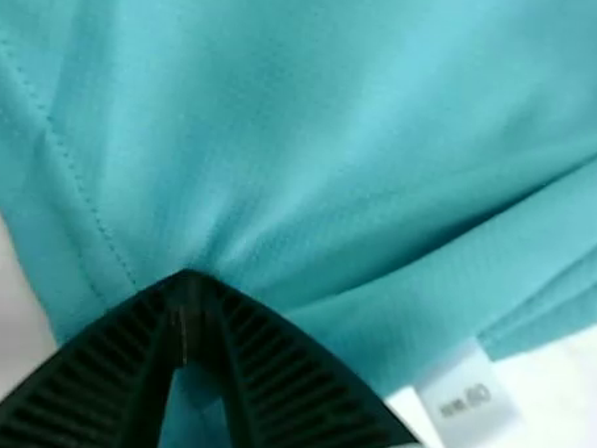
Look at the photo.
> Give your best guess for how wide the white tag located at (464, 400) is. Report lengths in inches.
0.6 in
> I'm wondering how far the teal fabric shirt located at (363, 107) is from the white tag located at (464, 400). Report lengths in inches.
2.7 in
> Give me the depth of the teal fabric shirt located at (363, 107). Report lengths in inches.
4.3 in
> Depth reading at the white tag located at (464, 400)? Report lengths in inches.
5.0 in
